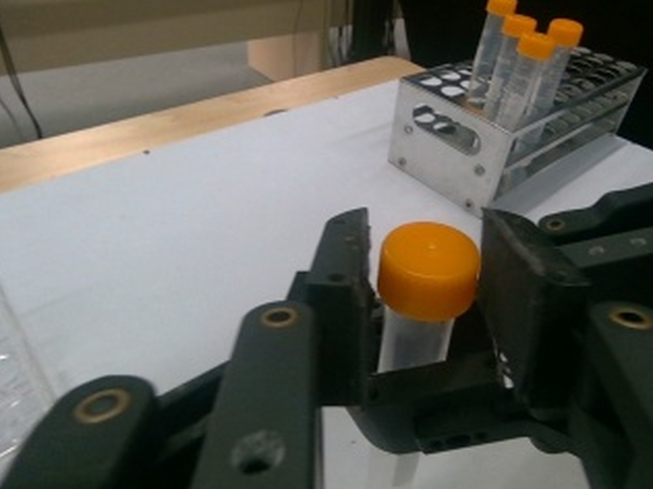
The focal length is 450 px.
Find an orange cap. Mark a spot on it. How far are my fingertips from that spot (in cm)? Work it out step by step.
Where the fingertips would meet: pixel (418, 248), depth ~ 11.2 cm
Orange cap: pixel (430, 257), depth ~ 9.5 cm
Ahead = object depth - fingertip depth = 9.5 - 11.2 = -1.7 cm
Right of the fingertips ~ 0.1 cm
Down from the fingertips ~ 0.2 cm
Distance = sqrt(ahead**2 + right**2 + down**2) = sqrt((-1.7)**2 + 0.1**2 + 0.2**2) = 1.7 cm
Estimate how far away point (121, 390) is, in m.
0.059
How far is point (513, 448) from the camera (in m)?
0.208
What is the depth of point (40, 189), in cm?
31.0
